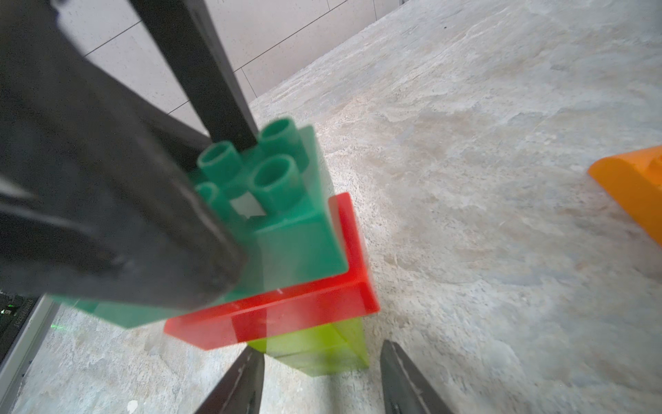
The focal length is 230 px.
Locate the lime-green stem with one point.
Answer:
(322, 347)

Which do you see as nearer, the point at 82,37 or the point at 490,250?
the point at 490,250

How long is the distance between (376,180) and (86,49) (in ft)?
1.771

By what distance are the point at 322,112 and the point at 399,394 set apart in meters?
0.301

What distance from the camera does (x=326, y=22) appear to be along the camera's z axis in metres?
0.495

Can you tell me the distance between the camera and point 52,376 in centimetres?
20.1

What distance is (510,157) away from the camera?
0.156 meters

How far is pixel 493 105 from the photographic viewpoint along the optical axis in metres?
0.192

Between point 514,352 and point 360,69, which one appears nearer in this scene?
point 514,352

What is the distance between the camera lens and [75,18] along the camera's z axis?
36.9 cm

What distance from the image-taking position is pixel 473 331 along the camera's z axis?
0.107 m

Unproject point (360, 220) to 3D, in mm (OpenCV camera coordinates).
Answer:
(30, 1, 173)

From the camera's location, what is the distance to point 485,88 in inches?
8.27

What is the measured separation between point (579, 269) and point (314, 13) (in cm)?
57.7

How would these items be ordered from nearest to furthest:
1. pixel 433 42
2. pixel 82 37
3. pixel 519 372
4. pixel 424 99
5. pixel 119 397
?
pixel 519 372, pixel 119 397, pixel 424 99, pixel 433 42, pixel 82 37

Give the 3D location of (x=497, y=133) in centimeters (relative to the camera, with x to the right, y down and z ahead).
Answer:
(13.1, -5.9, 17.3)

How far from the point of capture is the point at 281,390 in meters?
0.121

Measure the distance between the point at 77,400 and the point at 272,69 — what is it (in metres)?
0.552
